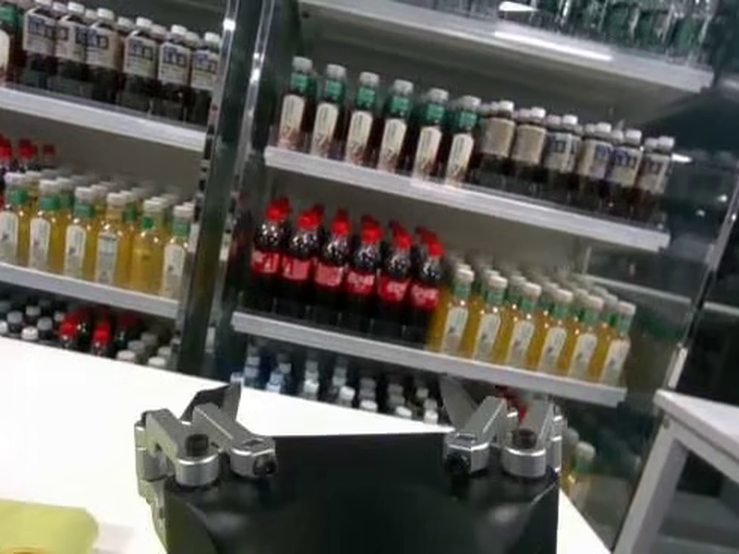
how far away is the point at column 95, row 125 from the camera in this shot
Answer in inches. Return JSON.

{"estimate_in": 38.8}

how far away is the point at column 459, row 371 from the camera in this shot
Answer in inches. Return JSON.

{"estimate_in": 43.2}

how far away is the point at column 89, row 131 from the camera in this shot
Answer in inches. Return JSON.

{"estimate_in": 49.7}

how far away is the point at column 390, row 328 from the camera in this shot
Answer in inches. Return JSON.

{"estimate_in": 43.9}

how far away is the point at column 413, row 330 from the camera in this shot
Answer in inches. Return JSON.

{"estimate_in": 44.1}

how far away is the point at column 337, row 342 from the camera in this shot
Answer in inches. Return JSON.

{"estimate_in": 42.1}

